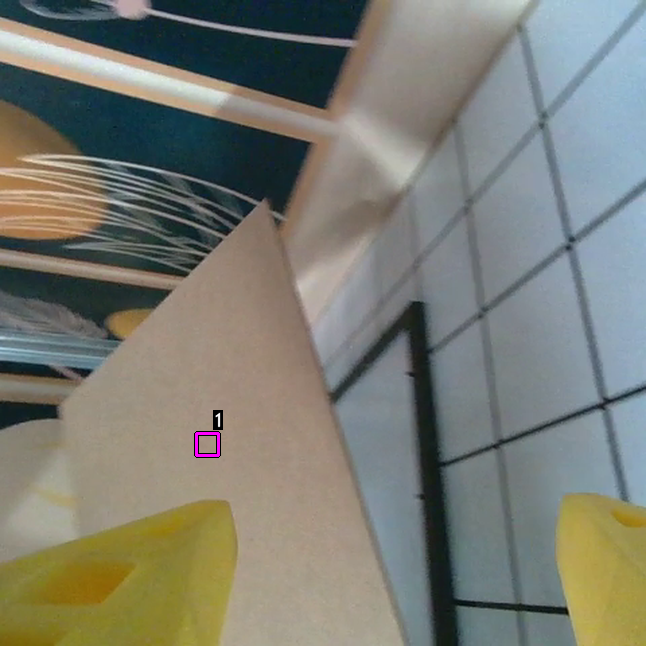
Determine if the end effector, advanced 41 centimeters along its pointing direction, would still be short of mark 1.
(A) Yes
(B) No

(B)

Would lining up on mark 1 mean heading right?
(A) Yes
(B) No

(B)

